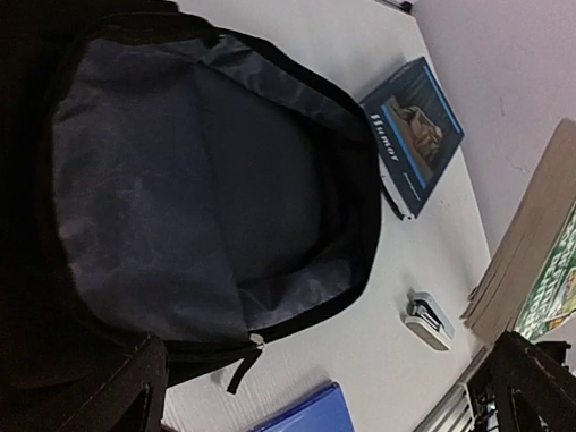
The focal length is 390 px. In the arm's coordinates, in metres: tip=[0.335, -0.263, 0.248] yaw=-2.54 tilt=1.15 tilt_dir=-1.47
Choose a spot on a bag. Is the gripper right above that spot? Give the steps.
Bag: pixel (180, 179)
Where the gripper would land: (104, 328)
Offset right in the picture ≈ 0.017 m
Offset up in the picture ≈ 0.110 m
Picture right, in the arm's axes = (cos(yaw), sin(yaw)) = (cos(-2.54), sin(-2.54)) = (-0.824, -0.566)
Picture up, in the arm's axes = (-sin(yaw), cos(yaw)) = (0.566, -0.824)
Move = offset right × picture right + offset up × picture up = 0.017 × (-0.824, -0.566) + 0.110 × (0.566, -0.824) = (0.048, -0.100) m
Target = tip + move = (0.335, -0.263) + (0.048, -0.100) = (0.383, -0.363) m
Distance to move = √(0.048² + (-0.100)²) = 0.111 m
Lined up (within 0.02 m)? 0.111 ≥ 0.02, so no
